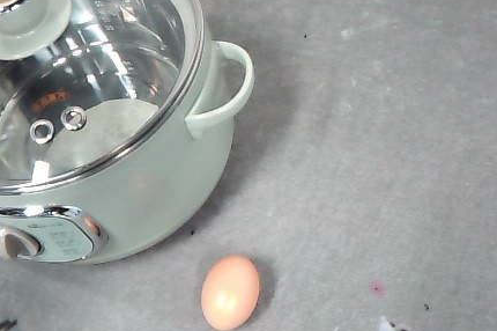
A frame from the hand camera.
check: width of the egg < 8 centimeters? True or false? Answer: true
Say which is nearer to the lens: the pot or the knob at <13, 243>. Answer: The pot and the knob at <13, 243> differ in depth, and the closer of them is the knob.
